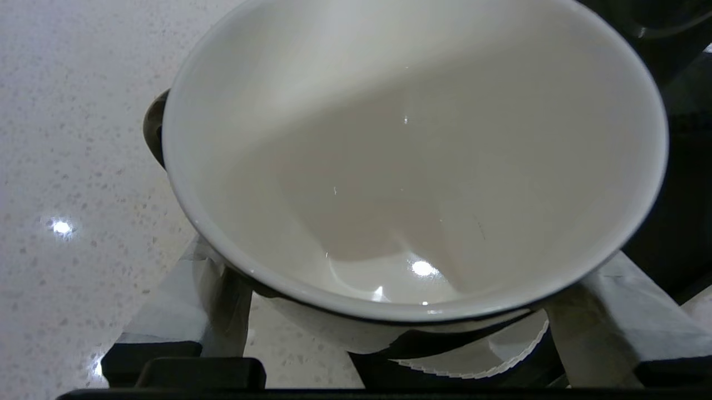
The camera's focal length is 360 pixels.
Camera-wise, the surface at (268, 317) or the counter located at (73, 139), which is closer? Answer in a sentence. The surface at (268, 317) is nearer the lens.
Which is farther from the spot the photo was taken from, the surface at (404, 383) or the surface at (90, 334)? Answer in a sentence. The surface at (90, 334) is deeper.
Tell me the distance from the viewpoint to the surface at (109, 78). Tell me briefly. Approximately 26.2 centimetres.
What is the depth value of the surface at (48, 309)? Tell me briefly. Estimated at 19.3 centimetres.
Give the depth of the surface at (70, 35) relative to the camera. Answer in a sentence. I'd estimate 28.2 centimetres.
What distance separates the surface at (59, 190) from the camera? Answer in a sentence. The depth is 22.4 centimetres.
